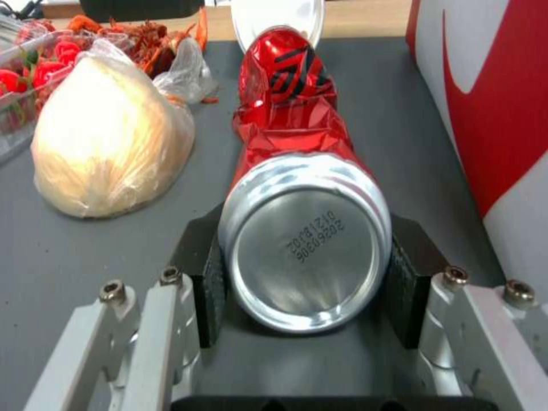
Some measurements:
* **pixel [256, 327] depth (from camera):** 4in.
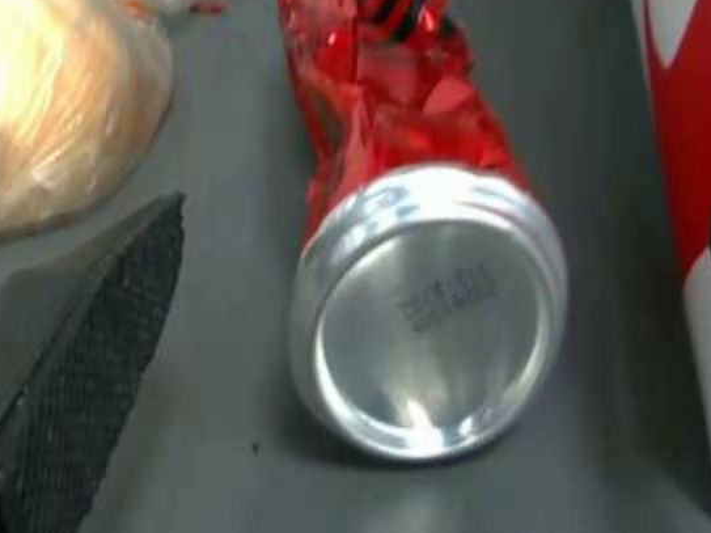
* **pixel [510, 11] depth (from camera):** 11in.
